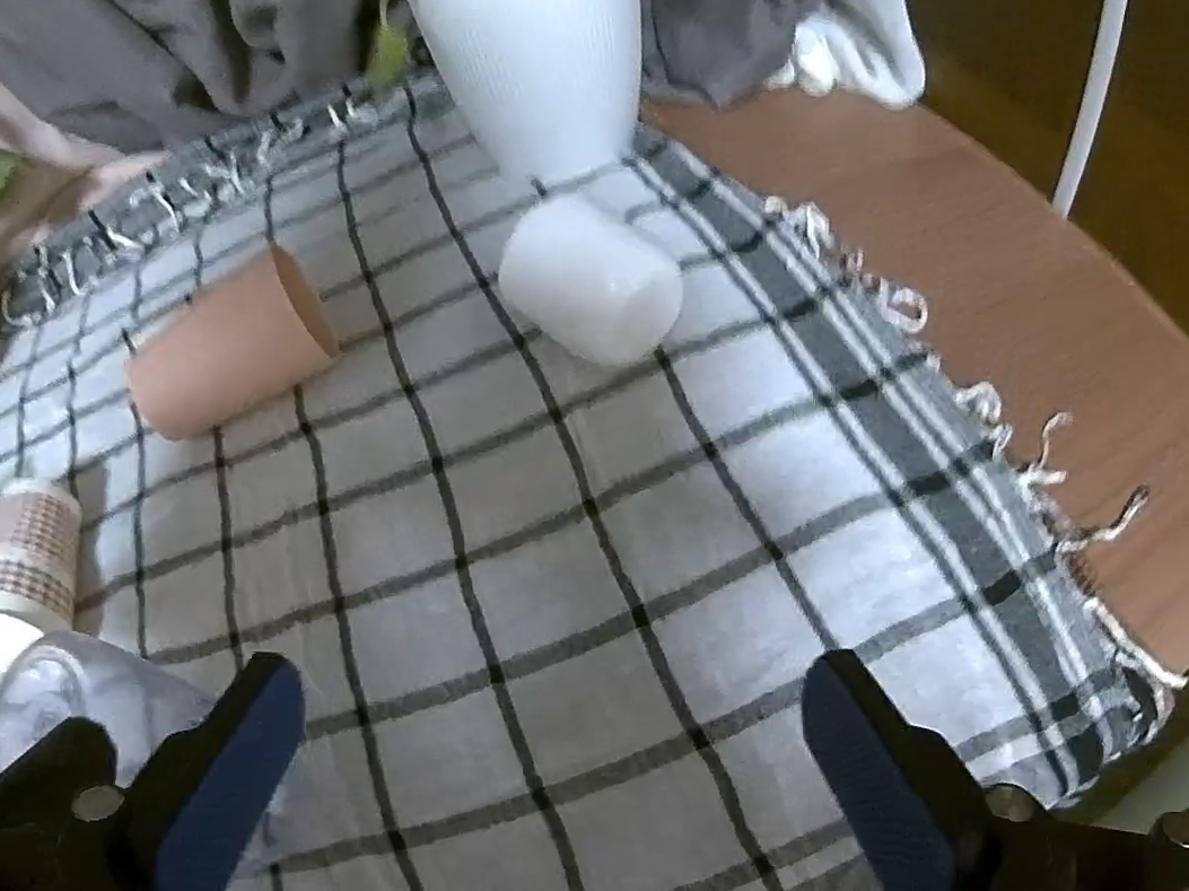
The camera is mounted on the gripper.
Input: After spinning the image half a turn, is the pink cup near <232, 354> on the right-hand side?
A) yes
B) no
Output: A)
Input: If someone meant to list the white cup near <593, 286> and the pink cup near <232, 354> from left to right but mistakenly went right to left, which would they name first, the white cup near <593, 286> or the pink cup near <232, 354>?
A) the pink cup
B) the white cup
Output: B)
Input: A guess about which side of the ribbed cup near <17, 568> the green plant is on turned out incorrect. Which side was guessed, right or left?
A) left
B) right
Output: A)
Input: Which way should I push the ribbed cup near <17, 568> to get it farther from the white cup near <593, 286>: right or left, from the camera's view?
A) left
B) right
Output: A)
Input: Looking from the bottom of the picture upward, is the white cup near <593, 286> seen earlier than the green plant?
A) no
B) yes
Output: B)
